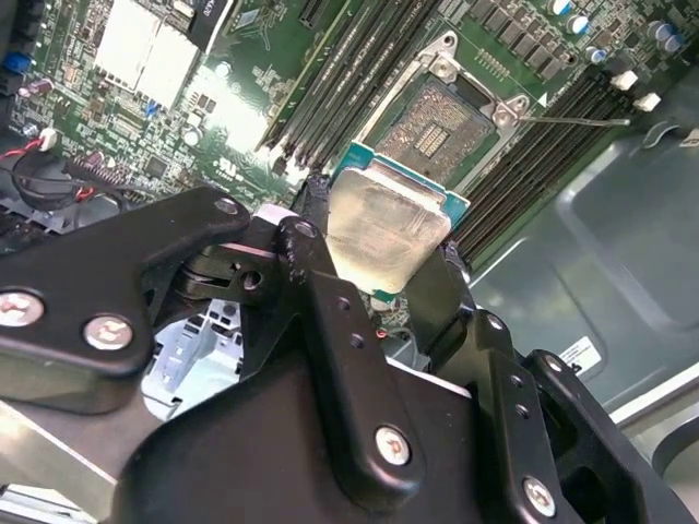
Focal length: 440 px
[request] Can you tell me whether the point at (390, 417) or the point at (594, 381) is closer to the camera? Use a full sentence.
[reply] Between the point at (390, 417) and the point at (594, 381), the one more in the foreground is the point at (390, 417).
[request] Please determine how far apart the point at (390, 417) and the point at (196, 266) are. Use a full sentence.
[reply] Taking depth into account, the point at (390, 417) and the point at (196, 266) are 5.7 cm apart.
[request] The point at (372, 342) is how far from the camera? Use a full sentence.
[reply] As far as I can tell, the point at (372, 342) is 8.0 cm from the camera.
[request] Can you tell how far the point at (453, 149) is from the camera? Use a full sentence.
[reply] Seen from the camera, the point at (453, 149) lies at a depth of 26.2 cm.
[request] Checking: how far is the point at (567, 121) from my camera right now? Use a full sentence.
[reply] Seen from the camera, the point at (567, 121) lies at a depth of 25.1 cm.
